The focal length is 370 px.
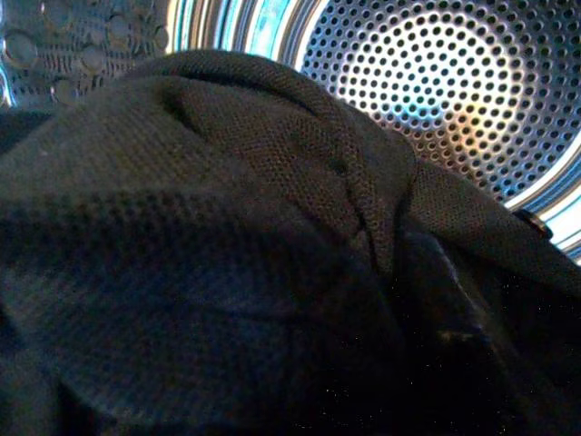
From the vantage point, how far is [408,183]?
0.326ft

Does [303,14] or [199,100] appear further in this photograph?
[303,14]

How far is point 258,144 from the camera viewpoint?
64 mm

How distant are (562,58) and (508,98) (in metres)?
0.06

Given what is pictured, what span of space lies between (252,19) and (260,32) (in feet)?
0.05

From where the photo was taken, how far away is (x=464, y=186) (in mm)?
109

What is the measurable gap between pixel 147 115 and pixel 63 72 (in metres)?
0.33

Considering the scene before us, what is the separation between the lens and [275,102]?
0.242 ft

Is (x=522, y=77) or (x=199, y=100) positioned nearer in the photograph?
(x=199, y=100)

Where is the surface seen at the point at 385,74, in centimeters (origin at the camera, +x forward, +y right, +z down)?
(44.4, 11.6, -17.1)

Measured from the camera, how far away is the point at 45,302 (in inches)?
2.13

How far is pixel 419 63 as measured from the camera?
0.43 meters

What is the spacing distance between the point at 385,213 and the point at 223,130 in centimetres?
3.4

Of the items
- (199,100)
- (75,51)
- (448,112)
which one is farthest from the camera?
(448,112)

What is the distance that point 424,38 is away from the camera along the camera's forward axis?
16.62 inches

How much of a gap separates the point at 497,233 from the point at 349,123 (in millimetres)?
57

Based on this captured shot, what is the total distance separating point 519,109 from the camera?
1.315 ft

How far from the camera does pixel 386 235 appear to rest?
70 mm

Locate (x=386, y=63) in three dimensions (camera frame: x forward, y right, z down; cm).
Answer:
(44.2, 11.7, -18.4)

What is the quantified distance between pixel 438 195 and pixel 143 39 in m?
0.38

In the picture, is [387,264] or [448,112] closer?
[387,264]

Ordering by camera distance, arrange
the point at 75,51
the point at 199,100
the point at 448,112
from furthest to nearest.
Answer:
1. the point at 448,112
2. the point at 75,51
3. the point at 199,100

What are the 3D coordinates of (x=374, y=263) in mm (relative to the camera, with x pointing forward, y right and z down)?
(69, 16, 9)
